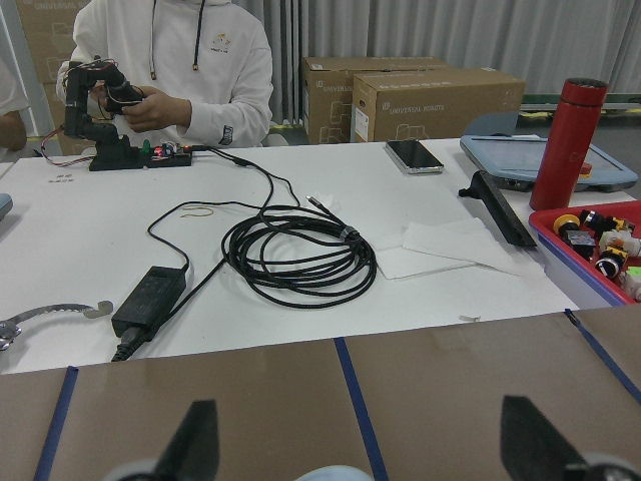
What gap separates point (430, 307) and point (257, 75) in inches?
38.61

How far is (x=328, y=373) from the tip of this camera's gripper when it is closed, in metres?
0.257

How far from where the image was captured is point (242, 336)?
550 mm

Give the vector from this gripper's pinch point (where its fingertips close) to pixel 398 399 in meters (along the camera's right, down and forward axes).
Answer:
(0.051, 0.075, 0.228)

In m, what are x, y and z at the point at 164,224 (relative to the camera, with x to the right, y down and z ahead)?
(-0.256, -0.025, 0.757)

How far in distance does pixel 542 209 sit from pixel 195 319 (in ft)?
1.987

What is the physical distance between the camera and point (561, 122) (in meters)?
0.739

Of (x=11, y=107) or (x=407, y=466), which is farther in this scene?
(x=11, y=107)

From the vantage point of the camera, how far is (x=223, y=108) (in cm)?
124.8

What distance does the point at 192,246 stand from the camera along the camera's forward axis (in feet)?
2.324

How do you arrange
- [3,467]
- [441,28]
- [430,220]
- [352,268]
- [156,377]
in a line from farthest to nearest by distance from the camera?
[441,28] → [430,220] → [352,268] → [156,377] → [3,467]

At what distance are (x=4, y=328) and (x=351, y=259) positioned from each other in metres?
0.432

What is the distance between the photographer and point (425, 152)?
1004 millimetres

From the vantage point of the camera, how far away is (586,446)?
35.4 centimetres

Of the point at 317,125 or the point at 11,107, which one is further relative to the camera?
the point at 317,125

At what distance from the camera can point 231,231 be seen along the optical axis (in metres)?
0.716

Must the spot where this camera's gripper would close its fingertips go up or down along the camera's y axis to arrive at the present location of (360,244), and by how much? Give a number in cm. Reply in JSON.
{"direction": "up", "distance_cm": 5.2}

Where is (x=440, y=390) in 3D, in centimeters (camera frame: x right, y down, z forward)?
(10.0, 12.8, 39.7)

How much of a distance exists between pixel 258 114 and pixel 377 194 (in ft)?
2.061

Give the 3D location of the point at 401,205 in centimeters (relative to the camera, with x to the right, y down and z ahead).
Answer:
(13.8, -6.1, 82.1)

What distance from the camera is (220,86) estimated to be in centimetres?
127.8

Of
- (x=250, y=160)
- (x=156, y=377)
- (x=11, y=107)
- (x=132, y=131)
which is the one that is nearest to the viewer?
(x=156, y=377)

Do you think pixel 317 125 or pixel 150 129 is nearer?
pixel 150 129

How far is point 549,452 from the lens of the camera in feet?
0.376

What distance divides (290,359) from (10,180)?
758 millimetres

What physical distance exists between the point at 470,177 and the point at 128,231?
0.639 meters

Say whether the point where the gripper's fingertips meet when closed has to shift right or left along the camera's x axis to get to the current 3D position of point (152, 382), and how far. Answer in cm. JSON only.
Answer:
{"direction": "left", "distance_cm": 15.6}
